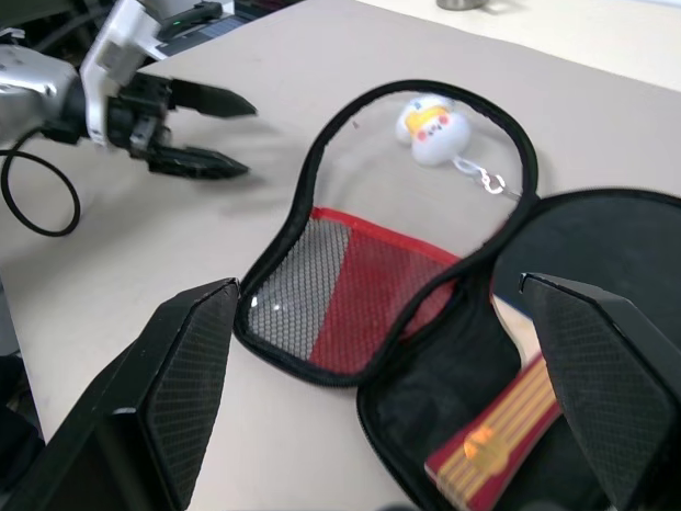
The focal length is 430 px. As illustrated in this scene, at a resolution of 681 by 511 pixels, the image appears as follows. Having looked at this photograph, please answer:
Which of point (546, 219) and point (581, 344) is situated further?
point (546, 219)

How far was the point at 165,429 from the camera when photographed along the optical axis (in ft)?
0.210

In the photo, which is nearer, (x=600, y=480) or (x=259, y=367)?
(x=600, y=480)

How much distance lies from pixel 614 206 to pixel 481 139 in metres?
0.130

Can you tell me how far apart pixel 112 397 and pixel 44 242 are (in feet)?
1.278

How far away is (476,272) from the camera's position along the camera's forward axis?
0.941ft

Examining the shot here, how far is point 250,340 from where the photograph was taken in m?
0.275

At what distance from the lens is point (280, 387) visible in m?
0.259

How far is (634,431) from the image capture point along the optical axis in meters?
0.067

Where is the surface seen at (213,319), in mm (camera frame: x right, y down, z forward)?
(-26, 13, 86)

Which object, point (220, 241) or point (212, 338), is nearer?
point (212, 338)

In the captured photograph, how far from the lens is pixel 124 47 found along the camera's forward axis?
0.288m

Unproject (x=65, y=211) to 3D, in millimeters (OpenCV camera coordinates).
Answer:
(-257, -42, 396)

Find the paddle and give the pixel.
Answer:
(533,354)

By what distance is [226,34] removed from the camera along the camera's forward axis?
2.103ft

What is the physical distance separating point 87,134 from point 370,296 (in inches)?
9.91

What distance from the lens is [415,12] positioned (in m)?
0.631

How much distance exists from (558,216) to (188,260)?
28.0 centimetres
